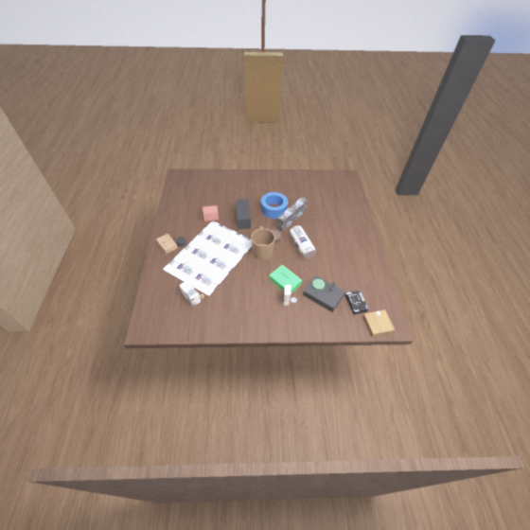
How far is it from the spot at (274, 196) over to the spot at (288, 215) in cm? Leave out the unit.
14.8

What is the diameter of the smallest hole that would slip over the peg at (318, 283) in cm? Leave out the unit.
4.1

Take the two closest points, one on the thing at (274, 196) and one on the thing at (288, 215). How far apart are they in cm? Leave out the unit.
2.5

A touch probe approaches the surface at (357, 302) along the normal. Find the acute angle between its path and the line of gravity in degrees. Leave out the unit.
1

